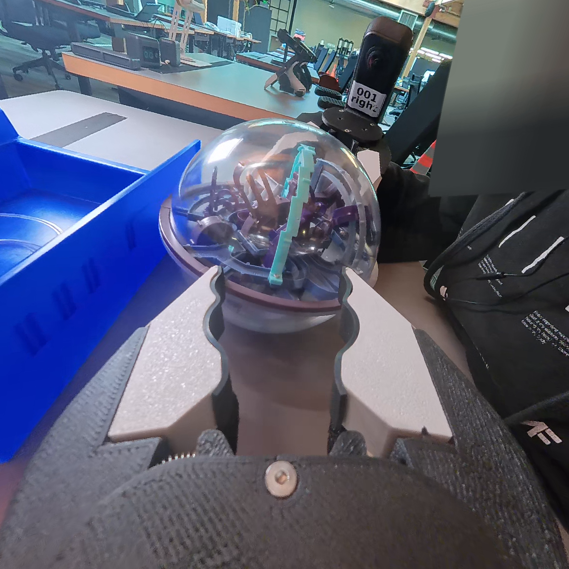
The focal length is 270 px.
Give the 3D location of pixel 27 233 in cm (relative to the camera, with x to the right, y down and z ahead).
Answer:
(-24.8, -4.9, 26.2)

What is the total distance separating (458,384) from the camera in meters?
0.072

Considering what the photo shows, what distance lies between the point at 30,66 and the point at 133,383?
464.3cm

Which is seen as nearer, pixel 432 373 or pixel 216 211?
pixel 432 373

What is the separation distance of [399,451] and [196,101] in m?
0.796

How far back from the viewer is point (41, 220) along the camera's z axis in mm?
250

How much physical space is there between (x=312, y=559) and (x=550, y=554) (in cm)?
4.0

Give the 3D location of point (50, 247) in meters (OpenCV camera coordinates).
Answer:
(-0.105, -0.016, 0.121)

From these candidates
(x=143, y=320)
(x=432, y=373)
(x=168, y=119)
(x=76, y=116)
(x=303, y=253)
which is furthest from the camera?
(x=168, y=119)

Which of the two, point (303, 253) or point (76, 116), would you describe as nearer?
point (303, 253)

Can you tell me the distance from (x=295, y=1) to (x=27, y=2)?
105.58 inches

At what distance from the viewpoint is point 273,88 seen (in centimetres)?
102.2

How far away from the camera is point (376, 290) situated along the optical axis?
331mm

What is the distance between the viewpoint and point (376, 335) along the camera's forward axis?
89mm

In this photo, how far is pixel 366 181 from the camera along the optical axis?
17.0cm

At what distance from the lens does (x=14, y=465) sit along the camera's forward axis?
13.8cm

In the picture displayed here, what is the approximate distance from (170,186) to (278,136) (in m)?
0.125

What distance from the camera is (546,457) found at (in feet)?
0.625

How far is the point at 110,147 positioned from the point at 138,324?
399mm

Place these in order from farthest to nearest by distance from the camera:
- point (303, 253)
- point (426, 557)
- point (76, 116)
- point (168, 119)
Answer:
point (168, 119), point (76, 116), point (303, 253), point (426, 557)

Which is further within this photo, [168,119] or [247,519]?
[168,119]

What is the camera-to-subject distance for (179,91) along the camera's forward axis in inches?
25.46

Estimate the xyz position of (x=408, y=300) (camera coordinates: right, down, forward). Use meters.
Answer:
(0.152, 0.020, 0.330)
